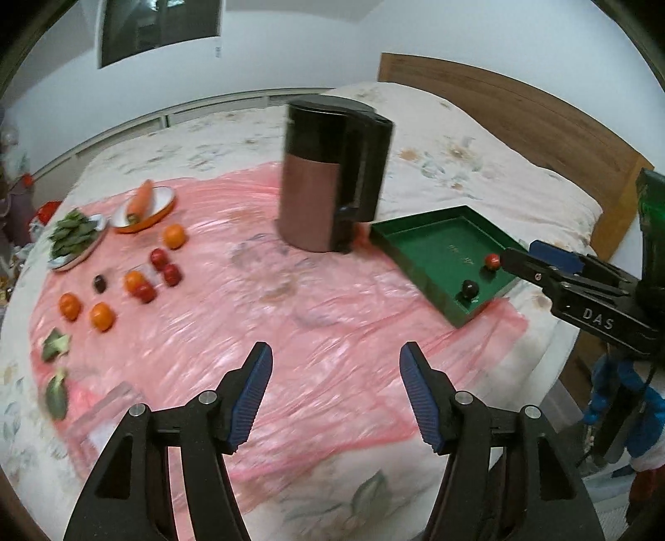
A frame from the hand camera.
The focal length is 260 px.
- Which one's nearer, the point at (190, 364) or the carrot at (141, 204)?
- Looks like the point at (190, 364).
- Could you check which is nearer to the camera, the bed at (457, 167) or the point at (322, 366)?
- It looks like the point at (322, 366) is nearer.
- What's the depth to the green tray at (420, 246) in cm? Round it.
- Roughly 44 cm.
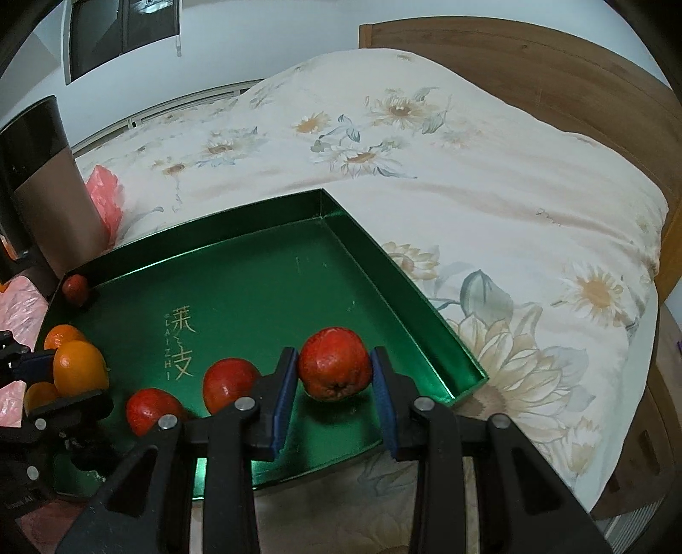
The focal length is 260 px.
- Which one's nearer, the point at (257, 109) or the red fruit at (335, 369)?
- Looks like the red fruit at (335, 369).
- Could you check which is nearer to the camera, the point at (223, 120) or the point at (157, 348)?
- It looks like the point at (157, 348) is nearer.
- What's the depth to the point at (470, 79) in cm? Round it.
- Roughly 65 cm.
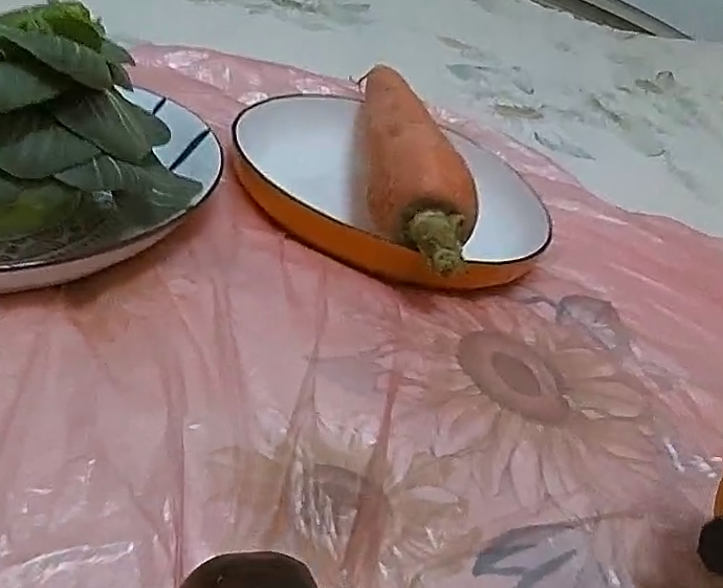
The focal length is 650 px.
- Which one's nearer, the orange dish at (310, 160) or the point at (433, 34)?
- Looks like the orange dish at (310, 160).
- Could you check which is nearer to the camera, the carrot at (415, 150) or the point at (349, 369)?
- It looks like the point at (349, 369) is nearer.
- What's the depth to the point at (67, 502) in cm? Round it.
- Roughly 15 cm.
